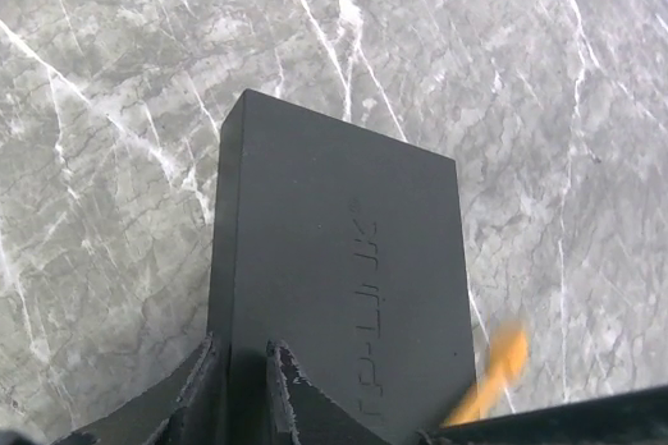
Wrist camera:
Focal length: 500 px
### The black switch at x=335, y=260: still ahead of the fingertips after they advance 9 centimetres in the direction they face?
no

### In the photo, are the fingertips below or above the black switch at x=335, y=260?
below

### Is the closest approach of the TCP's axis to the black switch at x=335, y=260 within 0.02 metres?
no

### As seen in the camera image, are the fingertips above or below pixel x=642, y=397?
above

